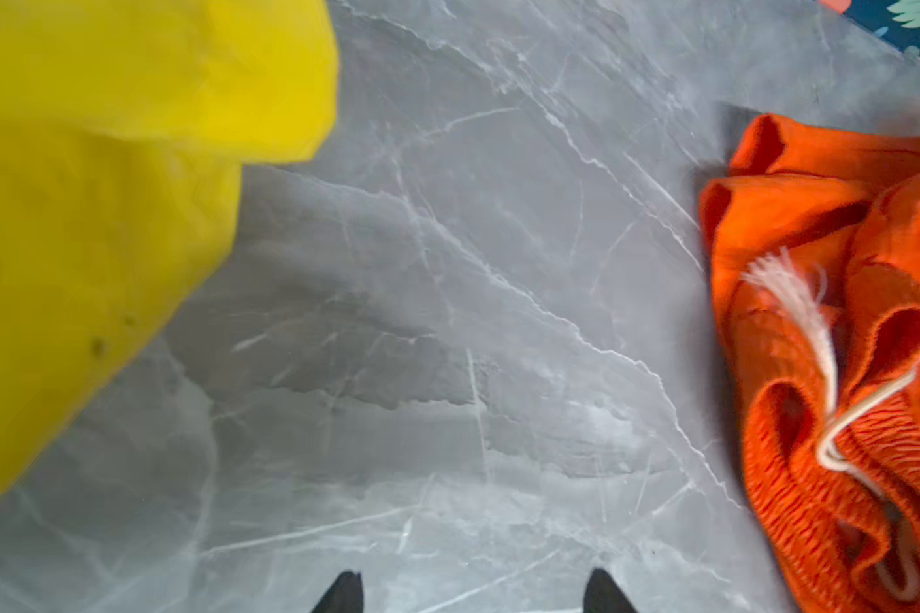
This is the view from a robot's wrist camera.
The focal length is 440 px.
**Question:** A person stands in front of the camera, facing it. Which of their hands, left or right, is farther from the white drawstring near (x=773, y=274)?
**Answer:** right

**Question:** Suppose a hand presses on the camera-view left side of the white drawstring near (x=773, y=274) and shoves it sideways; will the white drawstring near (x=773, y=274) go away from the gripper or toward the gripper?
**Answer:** away from the gripper

